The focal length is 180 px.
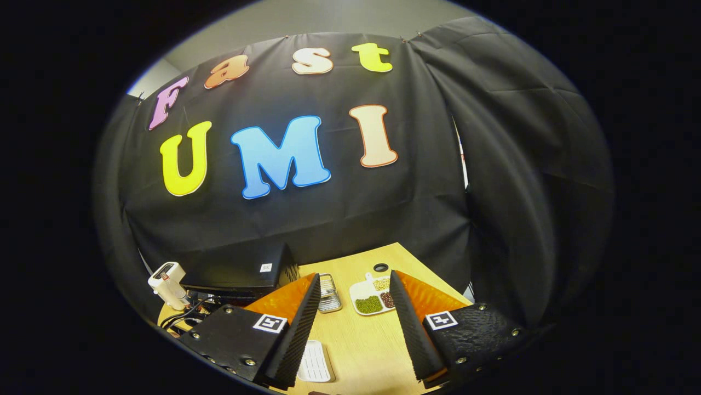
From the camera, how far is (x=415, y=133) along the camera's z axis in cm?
69.6

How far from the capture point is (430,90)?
2.123ft

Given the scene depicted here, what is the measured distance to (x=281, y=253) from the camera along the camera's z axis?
43.5 centimetres

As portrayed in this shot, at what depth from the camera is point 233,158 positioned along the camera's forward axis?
0.518 metres

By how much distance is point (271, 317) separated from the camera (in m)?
0.064

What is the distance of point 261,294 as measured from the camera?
0.957 ft

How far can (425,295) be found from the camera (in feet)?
0.297

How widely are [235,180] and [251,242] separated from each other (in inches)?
10.59

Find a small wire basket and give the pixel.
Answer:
(328, 285)

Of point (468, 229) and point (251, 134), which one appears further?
point (468, 229)

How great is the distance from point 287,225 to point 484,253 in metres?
0.905

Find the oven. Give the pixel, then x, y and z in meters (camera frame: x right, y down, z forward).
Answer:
(241, 271), at (-0.276, 0.198, 0.342)

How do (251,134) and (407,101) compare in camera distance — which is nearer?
(251,134)

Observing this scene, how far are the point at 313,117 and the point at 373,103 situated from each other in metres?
0.272

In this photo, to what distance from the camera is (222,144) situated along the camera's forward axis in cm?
49.2

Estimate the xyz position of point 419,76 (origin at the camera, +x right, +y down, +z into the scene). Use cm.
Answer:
(35.0, -73.7, 63.5)

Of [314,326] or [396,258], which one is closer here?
[314,326]

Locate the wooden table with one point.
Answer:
(361, 345)

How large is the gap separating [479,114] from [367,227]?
0.748m

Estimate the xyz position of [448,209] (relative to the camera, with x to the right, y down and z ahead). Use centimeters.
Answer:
(45.3, 3.9, 73.0)
